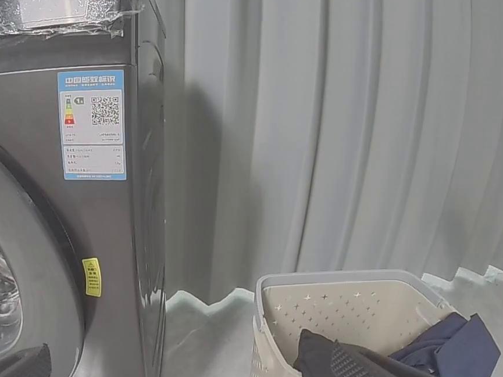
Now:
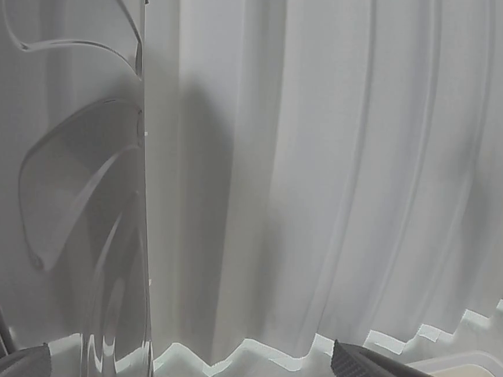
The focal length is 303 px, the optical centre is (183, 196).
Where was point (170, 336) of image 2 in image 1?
[177, 282]
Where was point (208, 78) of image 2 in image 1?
[205, 84]
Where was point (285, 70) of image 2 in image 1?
[261, 78]
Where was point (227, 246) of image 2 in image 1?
[219, 203]
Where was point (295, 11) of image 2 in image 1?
[268, 36]
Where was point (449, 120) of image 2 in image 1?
[393, 113]
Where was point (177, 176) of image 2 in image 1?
[183, 154]
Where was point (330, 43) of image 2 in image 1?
[292, 58]
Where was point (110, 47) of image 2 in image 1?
[156, 74]
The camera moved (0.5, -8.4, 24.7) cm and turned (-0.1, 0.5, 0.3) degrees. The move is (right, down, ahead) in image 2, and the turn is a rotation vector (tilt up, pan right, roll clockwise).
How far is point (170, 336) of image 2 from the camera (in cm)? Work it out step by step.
In image 1: (177, 282)
Lens distortion: too large to triangulate
Depth by eye ≈ 75.2 cm
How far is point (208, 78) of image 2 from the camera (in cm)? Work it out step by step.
In image 1: (205, 84)
Lens distortion: too large to triangulate
Depth by eye ≈ 54.5 cm
